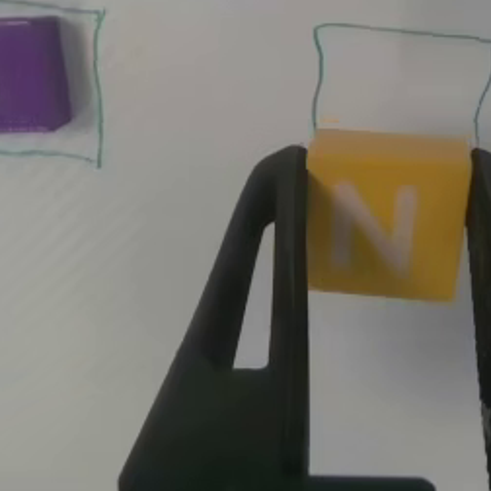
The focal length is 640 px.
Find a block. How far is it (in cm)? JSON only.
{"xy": [388, 180], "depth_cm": 11.9}
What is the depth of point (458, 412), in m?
0.215
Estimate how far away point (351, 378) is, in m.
0.210
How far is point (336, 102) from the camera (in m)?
0.181
